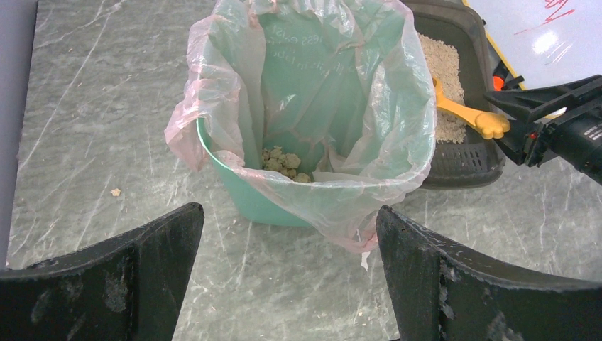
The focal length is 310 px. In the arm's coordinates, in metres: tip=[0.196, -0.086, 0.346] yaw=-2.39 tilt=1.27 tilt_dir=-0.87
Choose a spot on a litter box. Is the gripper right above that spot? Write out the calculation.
Litter box: at (467, 165)
Where the gripper would land: (259, 265)
Error right in the picture ≈ 0.315 m
Error up in the picture ≈ 0.151 m
Picture right, in the arm's axes = (cos(yaw), sin(yaw)) = (cos(-2.39), sin(-2.39)) = (-0.731, -0.683)
Picture up, in the arm's axes = (-sin(yaw), cos(yaw)) = (0.683, -0.731)
Move = error right * picture right + error up * picture up = 0.315 * (-0.731, -0.683) + 0.151 * (0.683, -0.731) = (-0.127, -0.326) m
Goal = tip + move = (0.196, -0.086) + (-0.127, -0.326) = (0.069, -0.412) m
Length of the move = sqrt((-0.127)^2 + (-0.326)^2) = 0.350 m
Lined up (within 0.02 m)? 0.350 >= 0.02, so no
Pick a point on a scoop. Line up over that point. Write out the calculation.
Scoop: at (490, 123)
Where the gripper would land: (259, 265)
Error right in the picture ≈ 0.316 m
Error up in the picture ≈ 0.192 m
Picture right, in the arm's axes = (cos(yaw), sin(yaw)) = (cos(-2.39), sin(-2.39)) = (-0.731, -0.683)
Picture up, in the arm's axes = (-sin(yaw), cos(yaw)) = (0.683, -0.731)
Move = error right * picture right + error up * picture up = 0.316 * (-0.731, -0.683) + 0.192 * (0.683, -0.731) = (-0.100, -0.356) m
Goal = tip + move = (0.196, -0.086) + (-0.100, -0.356) = (0.096, -0.442) m
Length of the move = sqrt((-0.100)^2 + (-0.356)^2) = 0.370 m
Lined up to begin with (within 0.02 m)? 0.370 >= 0.02, so no
